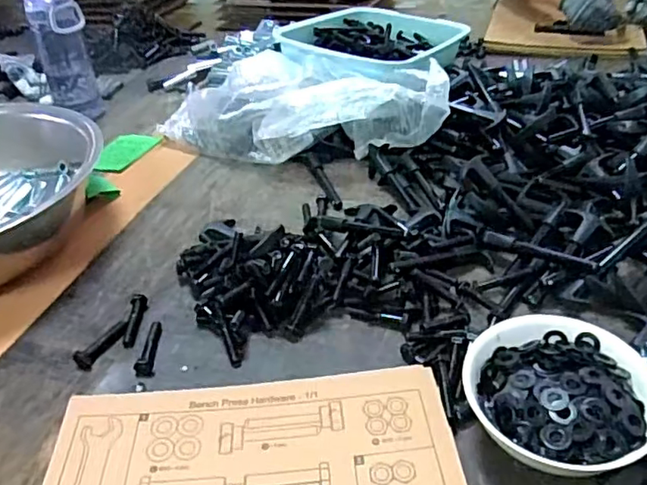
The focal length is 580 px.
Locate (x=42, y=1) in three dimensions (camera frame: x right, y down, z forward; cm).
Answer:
(-44.5, -38.1, 92.0)

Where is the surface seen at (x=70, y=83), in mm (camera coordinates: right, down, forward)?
(-453, -284, 1040)

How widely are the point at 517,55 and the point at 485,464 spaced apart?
95.5 cm

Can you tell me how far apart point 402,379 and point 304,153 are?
0.445 m

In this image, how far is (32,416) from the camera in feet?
1.629

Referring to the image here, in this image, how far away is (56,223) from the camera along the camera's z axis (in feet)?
2.181

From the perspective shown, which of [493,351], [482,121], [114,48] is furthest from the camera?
[114,48]

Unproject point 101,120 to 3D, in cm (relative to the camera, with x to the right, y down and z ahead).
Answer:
(-41.0, -22.6, 107.3)

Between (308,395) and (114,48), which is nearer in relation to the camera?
(308,395)

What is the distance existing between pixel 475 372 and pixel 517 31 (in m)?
1.010

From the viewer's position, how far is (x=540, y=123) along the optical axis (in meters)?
0.762

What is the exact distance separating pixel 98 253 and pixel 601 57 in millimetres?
938

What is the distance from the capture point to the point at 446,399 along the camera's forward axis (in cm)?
48.0

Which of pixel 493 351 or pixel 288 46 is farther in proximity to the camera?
pixel 288 46

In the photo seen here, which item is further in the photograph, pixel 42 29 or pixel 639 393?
pixel 42 29

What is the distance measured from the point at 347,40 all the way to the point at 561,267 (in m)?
0.565

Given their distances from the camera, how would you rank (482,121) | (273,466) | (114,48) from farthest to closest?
1. (114,48)
2. (482,121)
3. (273,466)

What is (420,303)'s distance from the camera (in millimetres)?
572

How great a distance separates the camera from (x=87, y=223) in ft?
2.403

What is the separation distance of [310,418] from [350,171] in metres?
0.446

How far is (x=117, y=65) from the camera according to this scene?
1.249 metres

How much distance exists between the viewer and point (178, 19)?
1624 mm

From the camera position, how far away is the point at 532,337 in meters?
0.484
